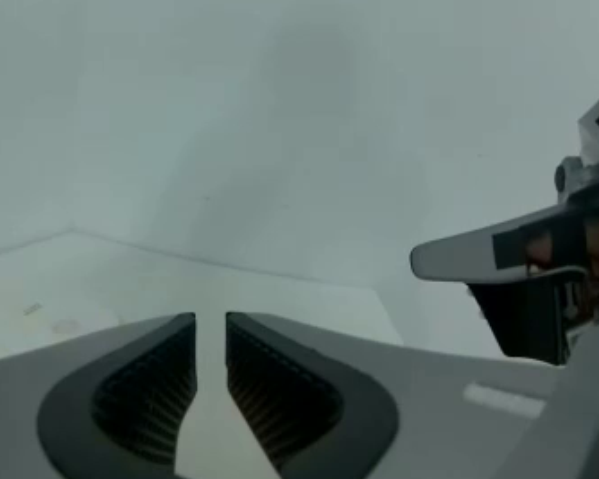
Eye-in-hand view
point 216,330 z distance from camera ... 15.3 inches.
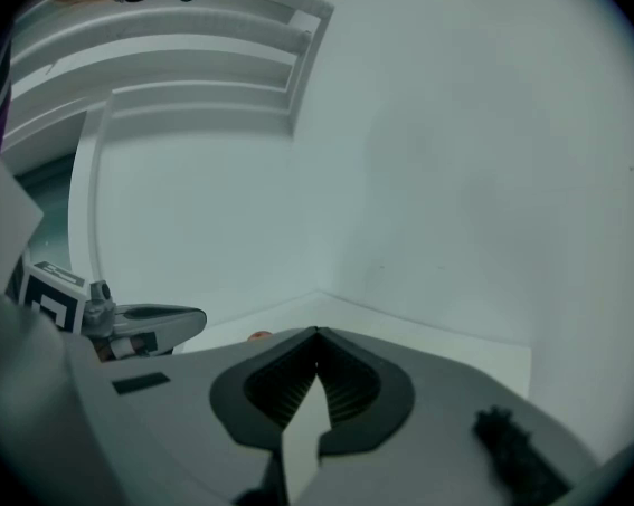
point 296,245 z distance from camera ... 30.6 inches.
